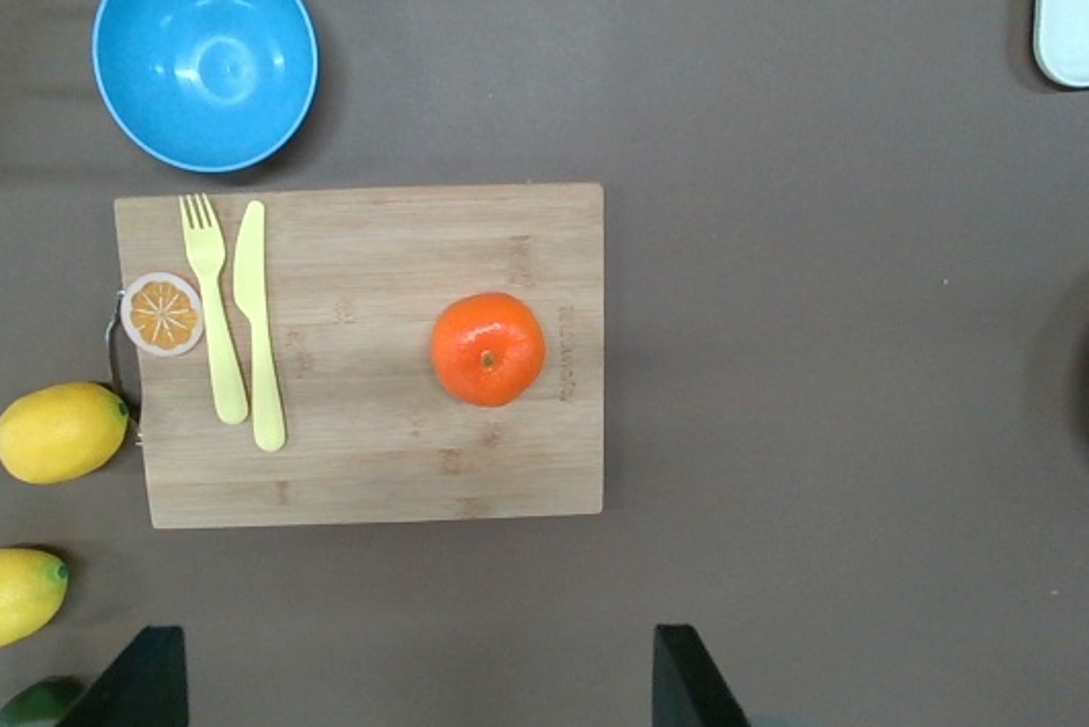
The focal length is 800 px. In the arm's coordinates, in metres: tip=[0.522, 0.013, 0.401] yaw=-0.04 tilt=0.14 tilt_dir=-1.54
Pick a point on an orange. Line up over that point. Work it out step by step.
Orange: pixel (490, 345)
Spot straight below the gripper: (449, 312)
Offset right in the image ≈ 0.026 m
Offset up in the image ≈ -0.016 m
Image right, in the arm's axes = (cos(yaw), sin(yaw)) = (cos(-0.04), sin(-0.04)) = (0.999, -0.040)
Image up, in the arm's axes = (-sin(yaw), cos(yaw)) = (0.040, 0.999)
Move = offset right · image right + offset up · image up = 0.026 · (0.999, -0.040) + (-0.016) · (0.040, 0.999) = (0.025, -0.017) m
New position = tip + move = (0.522, 0.013) + (0.025, -0.017) = (0.547, -0.004) m
Length of the move = √(0.025² + (-0.017)²) = 0.030 m
Already lined up (within 0.02 m)? 0.030 ≥ 0.02, so no
